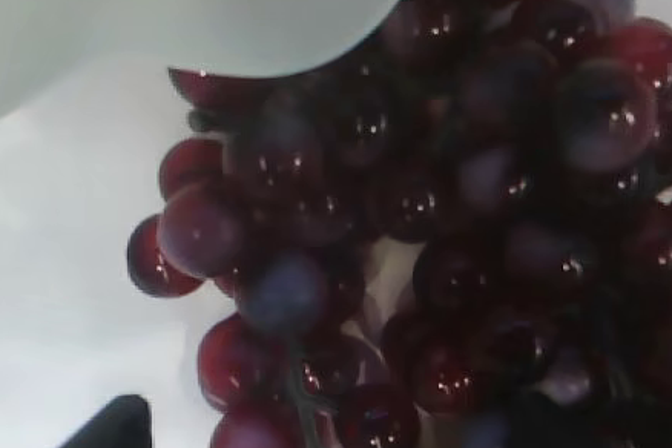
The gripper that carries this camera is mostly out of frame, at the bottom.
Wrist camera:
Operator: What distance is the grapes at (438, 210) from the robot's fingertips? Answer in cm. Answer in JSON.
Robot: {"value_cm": 5}
